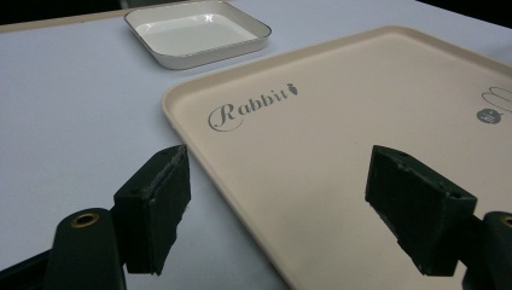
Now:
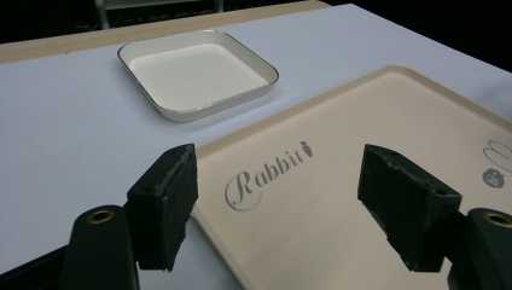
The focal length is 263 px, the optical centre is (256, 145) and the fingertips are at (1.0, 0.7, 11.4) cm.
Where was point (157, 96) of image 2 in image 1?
[155, 46]
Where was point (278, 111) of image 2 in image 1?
[266, 57]
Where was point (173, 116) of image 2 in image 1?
[169, 64]
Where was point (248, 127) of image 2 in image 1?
[235, 68]
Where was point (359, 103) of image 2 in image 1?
[352, 56]
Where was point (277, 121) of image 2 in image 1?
[265, 66]
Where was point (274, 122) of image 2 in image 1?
[262, 67]
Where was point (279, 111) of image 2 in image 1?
[267, 57]
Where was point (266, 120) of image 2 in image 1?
[253, 63]
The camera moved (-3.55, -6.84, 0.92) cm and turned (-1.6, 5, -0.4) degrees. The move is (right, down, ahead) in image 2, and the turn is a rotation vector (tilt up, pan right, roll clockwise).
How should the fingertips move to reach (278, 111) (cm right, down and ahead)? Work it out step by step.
Same point in image 1: (266, 57)
Lens distortion: small
With the camera's turn undone = (266, 57) rotated by (1.6, -5, 0.4) degrees = (244, 49)
Parallax in y = 49 - 111 = -62 px
Pixels from centre = 49 - 145 = -96 px
Depth = (focal length × move down - pixels from centre × move ahead) / parallax = (263 × (-6.84) - (-96) × 0.92) / (-62) = (-1798.92 - (-88.32)) / (-62) = -1710.6 / (-62) = 27.6 cm
Right of the camera = (x - centre x) × depth / focal length = (278 - 256) × 27.6 / 263 = 2.3 cm
Down from the camera = (y - centre y) × depth / focal length = (111 - 145) × 27.6 / 263 = -3.6 cm
Offset = (right, down, depth) - fingertips = (2.3, -3.6, 27.6) - (1.0, 0.7, 11.4) = (1.3, -4.3, 16.2) cm
Is that point where the fingertips would close? no
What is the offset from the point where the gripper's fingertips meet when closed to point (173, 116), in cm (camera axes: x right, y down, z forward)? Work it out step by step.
Same point in image 1: (169, 64)
Lens distortion: small
With the camera's turn undone = (169, 64) rotated by (1.6, -5, 0.4) degrees = (142, 52)
Parallax in y = 52 - 116 = -64 px
Pixels from centre = 52 - 145 = -93 px
Depth = (focal length × move down - pixels from centre × move ahead) / parallax = (263 × (-6.84) - (-93) × 0.92) / (-64) = (-1798.92 - (-85.56)) / (-64) = -1713.36 / (-64) = 26.8 cm
Right of the camera = (x - centre x) × depth / focal length = (173 - 256) × 26.8 / 263 = -8.5 cm
Down from the camera = (y - centre y) × depth / focal length = (116 - 145) × 26.8 / 263 = -3.0 cm
Offset = (right, down, depth) - fingertips = (-8.5, -3.0, 26.8) - (1.0, 0.7, 11.4) = (-9.5, -3.7, 15.4) cm
Is that point where the fingertips would close? no
